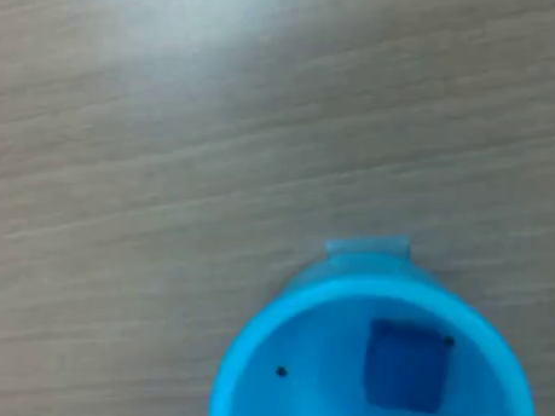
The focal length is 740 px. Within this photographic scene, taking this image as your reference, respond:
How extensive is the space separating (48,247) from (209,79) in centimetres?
9.6

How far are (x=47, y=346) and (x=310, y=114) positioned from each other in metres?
0.147

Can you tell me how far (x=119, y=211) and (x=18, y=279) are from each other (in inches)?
2.08

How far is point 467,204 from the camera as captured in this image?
28.6 centimetres

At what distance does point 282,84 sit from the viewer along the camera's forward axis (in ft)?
0.936

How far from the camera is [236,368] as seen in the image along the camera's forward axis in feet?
0.741

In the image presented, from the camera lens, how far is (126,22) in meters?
0.287

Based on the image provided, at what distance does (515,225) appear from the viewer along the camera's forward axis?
285 mm

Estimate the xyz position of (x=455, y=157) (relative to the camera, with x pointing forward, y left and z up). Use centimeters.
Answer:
(28.3, -6.8, 1.9)

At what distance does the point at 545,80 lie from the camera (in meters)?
0.276

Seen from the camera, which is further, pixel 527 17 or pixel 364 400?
pixel 364 400

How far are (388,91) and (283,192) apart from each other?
0.056 meters

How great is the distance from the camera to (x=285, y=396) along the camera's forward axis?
0.295 m

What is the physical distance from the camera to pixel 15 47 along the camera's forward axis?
293mm

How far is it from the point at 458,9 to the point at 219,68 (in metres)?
0.091

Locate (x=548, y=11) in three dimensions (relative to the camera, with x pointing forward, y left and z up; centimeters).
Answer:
(27.2, -9.8, 7.1)

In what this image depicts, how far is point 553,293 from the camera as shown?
0.288 metres

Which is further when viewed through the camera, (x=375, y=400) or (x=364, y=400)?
(x=364, y=400)

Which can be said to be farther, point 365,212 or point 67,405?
point 67,405

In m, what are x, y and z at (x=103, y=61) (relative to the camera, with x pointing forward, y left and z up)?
(0.290, 0.067, 0.057)

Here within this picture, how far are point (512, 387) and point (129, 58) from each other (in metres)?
0.182
